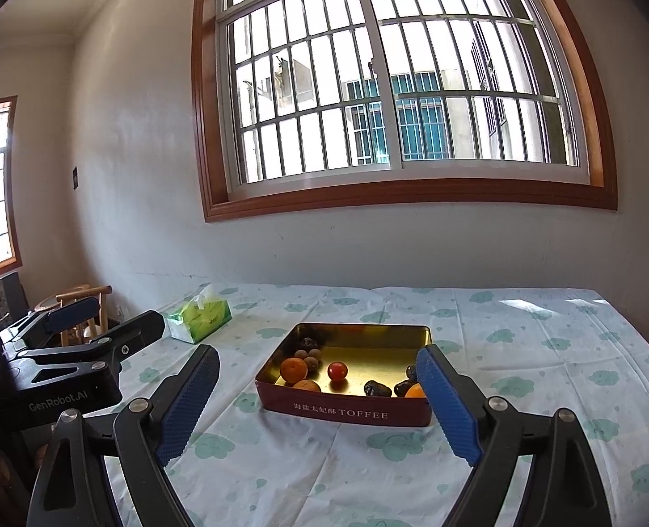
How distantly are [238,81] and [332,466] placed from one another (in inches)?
56.49

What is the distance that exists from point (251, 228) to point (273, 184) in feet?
0.646

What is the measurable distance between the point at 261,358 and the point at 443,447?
342 mm

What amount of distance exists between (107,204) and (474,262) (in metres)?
2.091

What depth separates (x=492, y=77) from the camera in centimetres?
69.8

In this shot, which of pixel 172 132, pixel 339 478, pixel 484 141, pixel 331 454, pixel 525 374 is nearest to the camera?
pixel 339 478

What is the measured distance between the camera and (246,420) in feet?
1.051

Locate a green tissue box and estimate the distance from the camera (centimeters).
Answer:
(199, 319), 54.8 centimeters

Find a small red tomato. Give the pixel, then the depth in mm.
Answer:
(337, 371), 386 mm

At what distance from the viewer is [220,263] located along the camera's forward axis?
3.632 feet

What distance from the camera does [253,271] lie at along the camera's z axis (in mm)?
1047

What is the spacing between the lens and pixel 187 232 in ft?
3.752

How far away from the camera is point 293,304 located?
0.698m

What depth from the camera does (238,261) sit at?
1063mm

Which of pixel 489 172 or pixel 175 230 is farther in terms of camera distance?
pixel 175 230

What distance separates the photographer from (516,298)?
0.546 metres

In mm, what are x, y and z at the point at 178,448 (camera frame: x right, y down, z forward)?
(-49, 62, 67)

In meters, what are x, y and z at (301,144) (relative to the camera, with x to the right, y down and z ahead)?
(-0.092, -0.498, 1.067)

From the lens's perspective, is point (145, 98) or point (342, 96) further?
point (145, 98)
